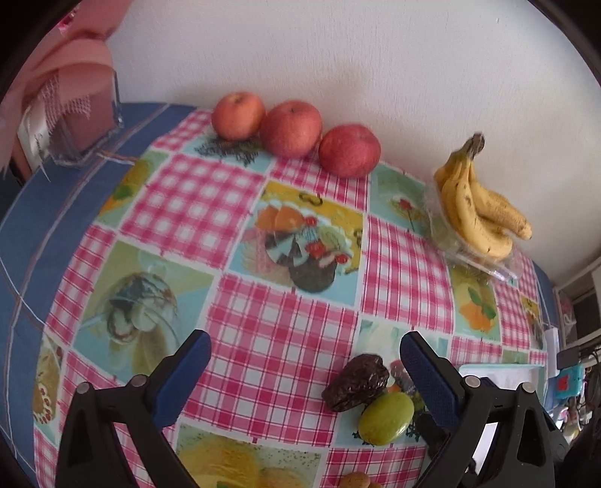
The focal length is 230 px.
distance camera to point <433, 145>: 11.0 inches
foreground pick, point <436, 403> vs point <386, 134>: point <436, 403>
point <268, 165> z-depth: 10.0 inches
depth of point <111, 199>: 7.2 inches
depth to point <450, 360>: 7.9 inches
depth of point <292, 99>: 10.8 inches
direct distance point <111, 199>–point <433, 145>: 17.3 inches
